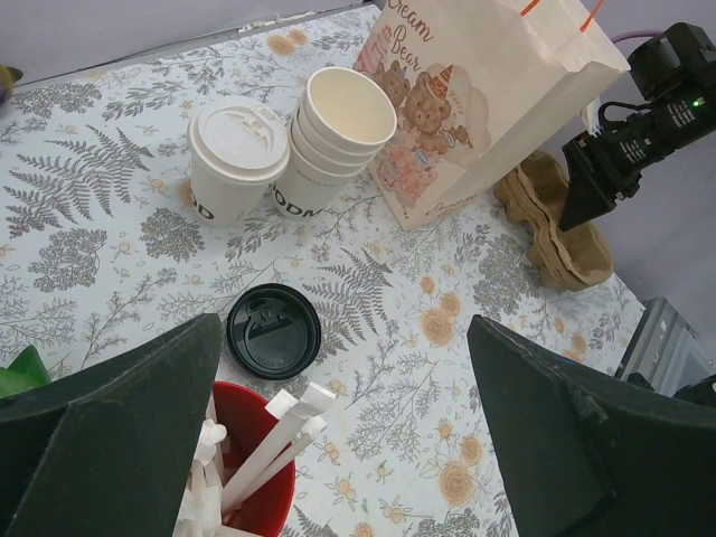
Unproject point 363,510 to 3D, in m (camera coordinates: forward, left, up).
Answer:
(0.407, -0.013, -0.222)

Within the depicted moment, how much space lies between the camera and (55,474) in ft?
0.217

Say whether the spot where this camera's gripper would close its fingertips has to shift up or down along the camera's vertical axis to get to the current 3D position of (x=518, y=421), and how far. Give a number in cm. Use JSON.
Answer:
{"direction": "down", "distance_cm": 1.9}

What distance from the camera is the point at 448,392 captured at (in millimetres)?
500

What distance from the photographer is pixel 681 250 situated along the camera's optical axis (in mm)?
693

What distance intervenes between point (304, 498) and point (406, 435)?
4.87 inches

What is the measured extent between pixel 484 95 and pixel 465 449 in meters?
0.367

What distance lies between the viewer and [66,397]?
77mm

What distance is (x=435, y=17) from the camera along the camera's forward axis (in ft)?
1.399

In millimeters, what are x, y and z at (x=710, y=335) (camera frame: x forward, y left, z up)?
(742, -619, -107)

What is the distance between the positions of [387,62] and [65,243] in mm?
384

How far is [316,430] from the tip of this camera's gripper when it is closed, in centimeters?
10.0

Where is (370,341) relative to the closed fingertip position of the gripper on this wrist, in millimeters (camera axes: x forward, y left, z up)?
(336, -25, -58)

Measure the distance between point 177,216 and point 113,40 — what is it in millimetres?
228

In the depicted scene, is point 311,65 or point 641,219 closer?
point 311,65

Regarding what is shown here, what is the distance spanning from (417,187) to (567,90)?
189 millimetres

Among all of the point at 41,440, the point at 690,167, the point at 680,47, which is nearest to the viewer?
the point at 41,440

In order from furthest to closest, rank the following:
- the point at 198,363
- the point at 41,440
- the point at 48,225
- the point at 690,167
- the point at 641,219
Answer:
the point at 641,219, the point at 690,167, the point at 48,225, the point at 198,363, the point at 41,440

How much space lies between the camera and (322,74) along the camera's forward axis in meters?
0.391

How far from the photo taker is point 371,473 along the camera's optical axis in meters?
0.425

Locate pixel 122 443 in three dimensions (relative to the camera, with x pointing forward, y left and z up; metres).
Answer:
(0.086, 0.045, -0.034)

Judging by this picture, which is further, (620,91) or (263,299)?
(620,91)

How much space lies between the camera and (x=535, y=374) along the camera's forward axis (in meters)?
0.098

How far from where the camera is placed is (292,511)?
38.2 cm

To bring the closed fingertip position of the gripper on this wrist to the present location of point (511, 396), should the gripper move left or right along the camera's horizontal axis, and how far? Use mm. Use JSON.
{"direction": "right", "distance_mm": 43}

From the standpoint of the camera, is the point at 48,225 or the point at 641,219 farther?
the point at 641,219

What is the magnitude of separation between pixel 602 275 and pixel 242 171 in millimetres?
501
